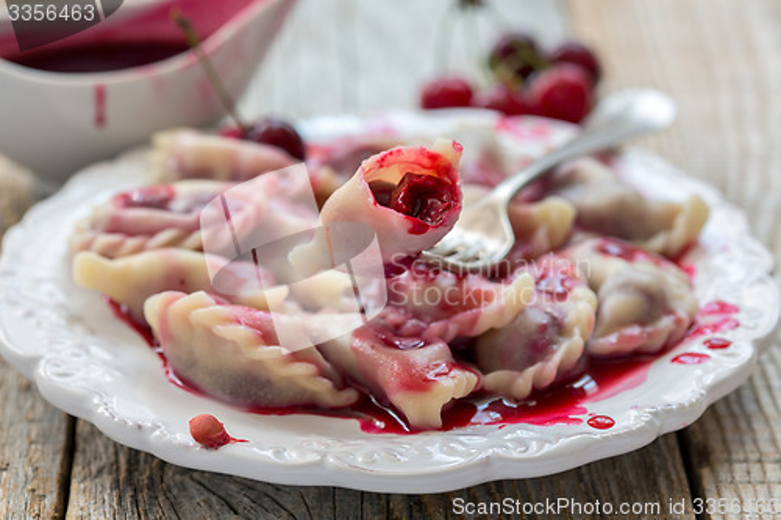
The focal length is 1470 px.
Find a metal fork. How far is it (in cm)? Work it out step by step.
Pixel: (492, 208)
Edge pixels: (430, 261), (661, 92)
Apparent span = √((661 − 430)² + (261 − 92)²) = 286 px
Real span ≈ 9.9 cm
Depth = focal length × real span ÷ apparent span = 1470 × 9.9 ÷ 286 = 50.9 cm
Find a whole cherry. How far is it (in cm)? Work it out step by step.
Pixel: (563, 92)
Edge pixels: (530, 88), (591, 97)
Apparent span = √((591 − 530)² + (97 − 88)²) = 62 px
Real span ≈ 2.6 cm
Depth = focal length × real span ÷ apparent span = 1470 × 2.6 ÷ 62 = 61.6 cm
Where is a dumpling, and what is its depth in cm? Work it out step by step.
Pixel: (174, 277)
Edge pixels: (74, 272), (285, 288)
Apparent span = √((285 − 74)² + (288 − 272)²) = 212 px
Real span ≈ 6.7 cm
Depth = focal length × real span ÷ apparent span = 1470 × 6.7 ÷ 212 = 46.5 cm
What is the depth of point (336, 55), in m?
0.718
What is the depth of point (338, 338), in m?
0.438
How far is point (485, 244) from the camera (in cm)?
47.4
